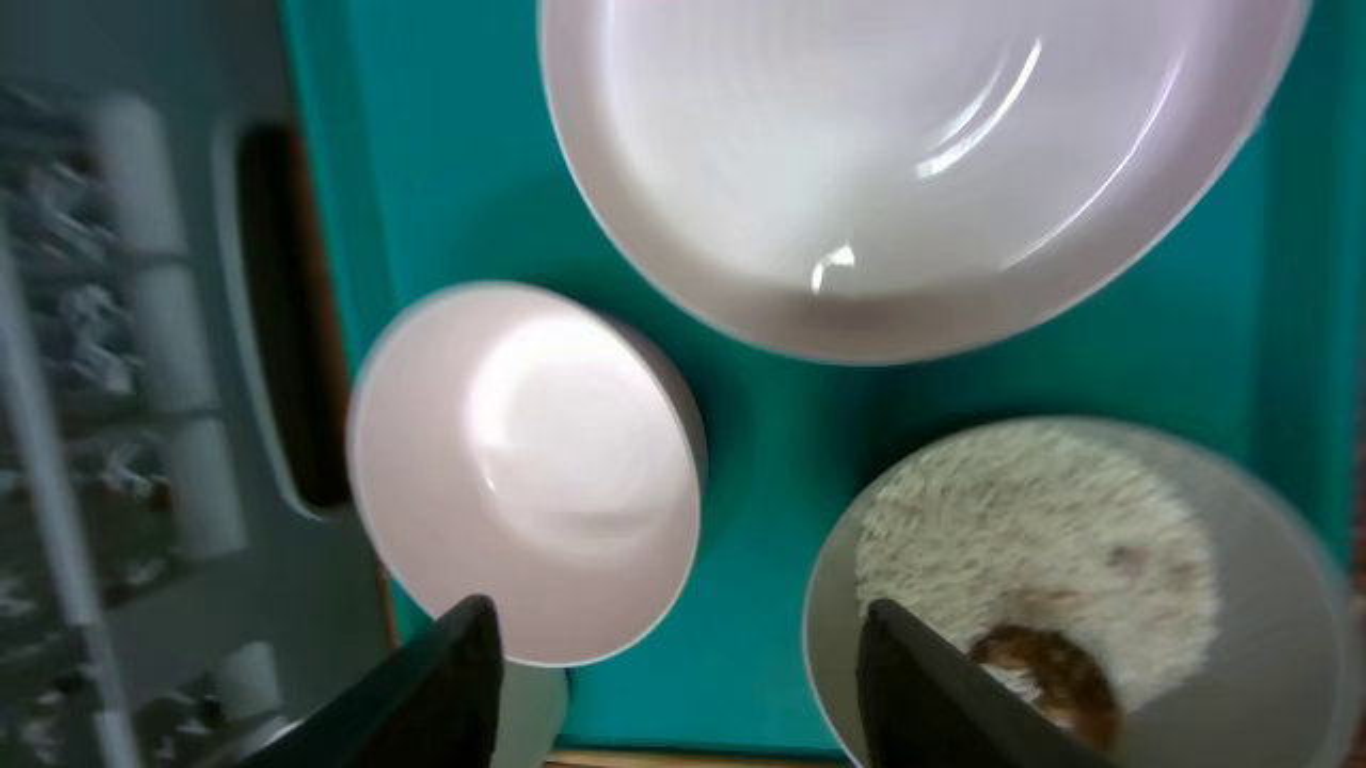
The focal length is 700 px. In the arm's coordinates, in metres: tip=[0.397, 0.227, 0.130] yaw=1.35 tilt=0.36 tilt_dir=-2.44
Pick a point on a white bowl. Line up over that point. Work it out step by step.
White bowl: pixel (880, 171)
Going straight down, the gripper lands at: (804, 401)
Offset right in the image ~ 0.020 m
Offset up in the image ~ 0.071 m
Image right, in the arm's axes = (cos(yaw), sin(yaw)) = (cos(1.35), sin(1.35)) = (0.219, 0.976)
Image up, in the arm's axes = (-sin(yaw), cos(yaw)) = (-0.976, 0.219)
Move = offset right * image right + offset up * image up = 0.020 * (0.219, 0.976) + 0.071 * (-0.976, 0.219) = (-0.065, 0.035) m
New position = tip + move = (0.397, 0.227) + (-0.065, 0.035) = (0.332, 0.262) m
Length of the move = sqrt((-0.065)**2 + 0.035**2) = 0.074 m
Already lined up (within 0.02 m)? 0.074 >= 0.02, so no
